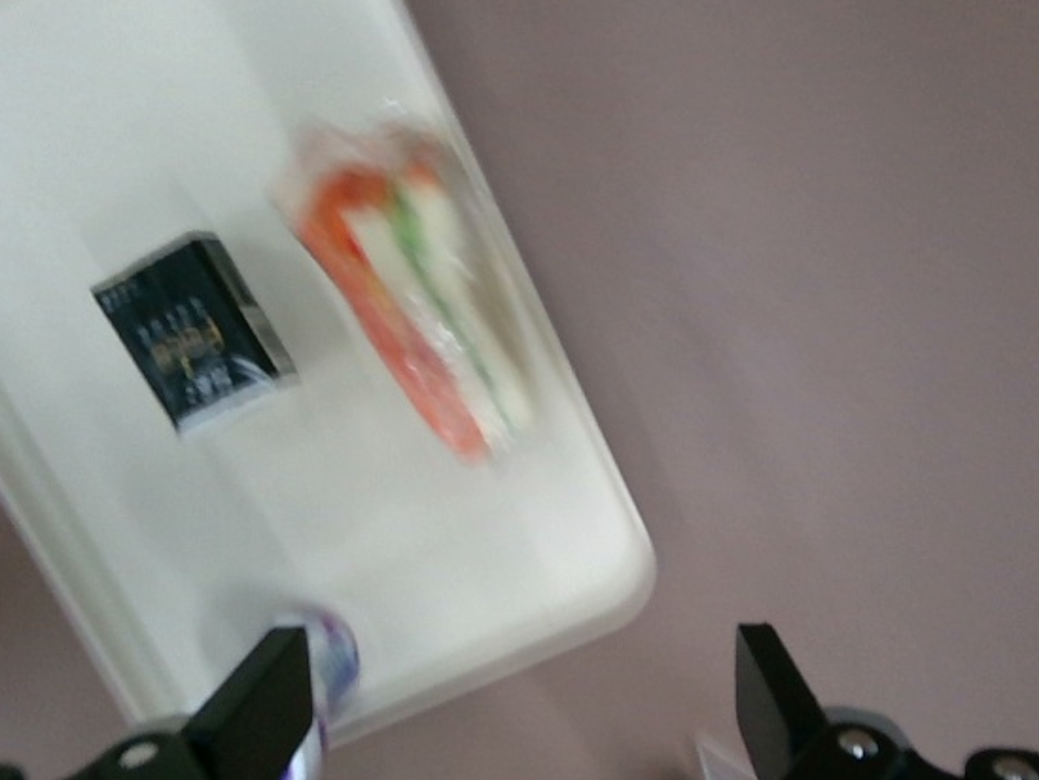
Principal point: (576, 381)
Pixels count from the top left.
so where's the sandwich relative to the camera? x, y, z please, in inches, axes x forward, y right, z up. [10.6, -2.3, 1.1]
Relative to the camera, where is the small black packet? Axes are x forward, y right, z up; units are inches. [12.0, -6.4, 0.8]
